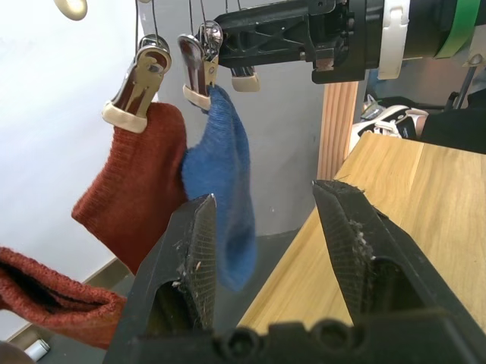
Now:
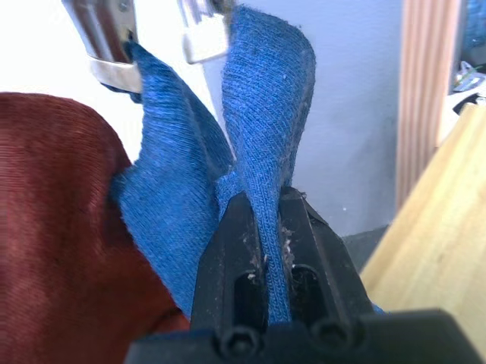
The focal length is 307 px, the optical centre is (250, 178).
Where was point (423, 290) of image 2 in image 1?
hidden
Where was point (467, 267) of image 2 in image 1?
hidden
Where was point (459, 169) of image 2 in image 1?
[357, 175]
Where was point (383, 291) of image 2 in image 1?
[307, 251]
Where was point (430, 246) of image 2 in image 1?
hidden
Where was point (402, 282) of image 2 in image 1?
[319, 245]
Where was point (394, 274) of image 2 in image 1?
[314, 241]
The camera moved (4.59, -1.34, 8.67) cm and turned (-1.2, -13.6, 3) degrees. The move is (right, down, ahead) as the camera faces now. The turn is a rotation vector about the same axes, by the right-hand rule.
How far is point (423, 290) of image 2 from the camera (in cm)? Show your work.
Same point in image 1: hidden, so can't triangulate
Estimated depth ≈ 20.5 cm
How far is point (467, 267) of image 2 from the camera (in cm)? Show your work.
Same point in image 1: hidden, so can't triangulate
Estimated depth ≈ 21.0 cm
